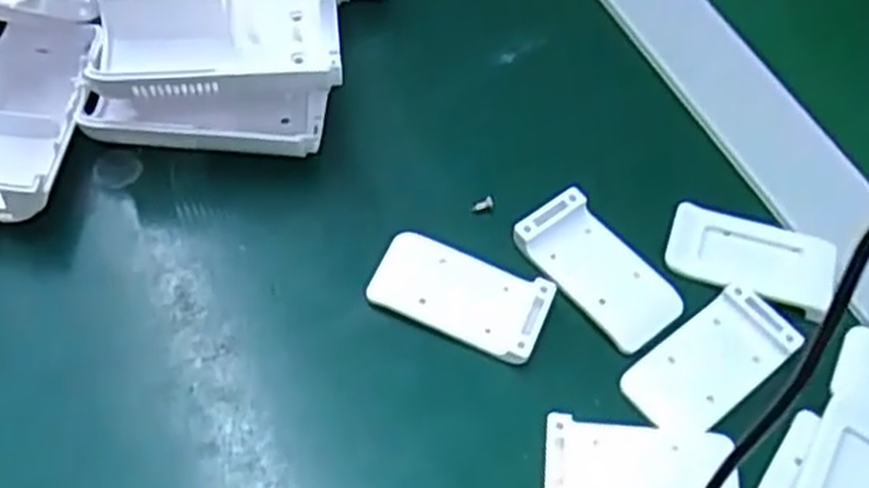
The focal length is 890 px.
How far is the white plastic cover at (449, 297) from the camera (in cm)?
28.3
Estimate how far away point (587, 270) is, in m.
0.286
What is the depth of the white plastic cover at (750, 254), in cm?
30.1
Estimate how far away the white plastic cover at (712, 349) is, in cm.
27.5
